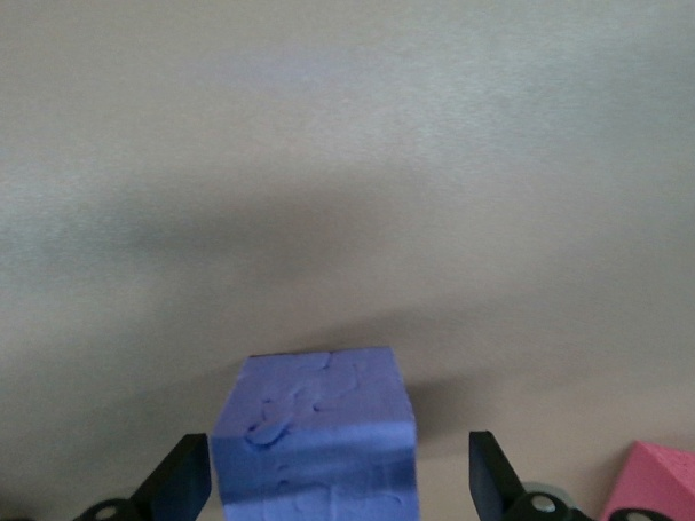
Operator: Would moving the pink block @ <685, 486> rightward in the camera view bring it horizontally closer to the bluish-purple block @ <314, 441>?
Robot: No
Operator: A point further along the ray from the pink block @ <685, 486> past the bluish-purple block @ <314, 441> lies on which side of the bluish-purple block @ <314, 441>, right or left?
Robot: Left
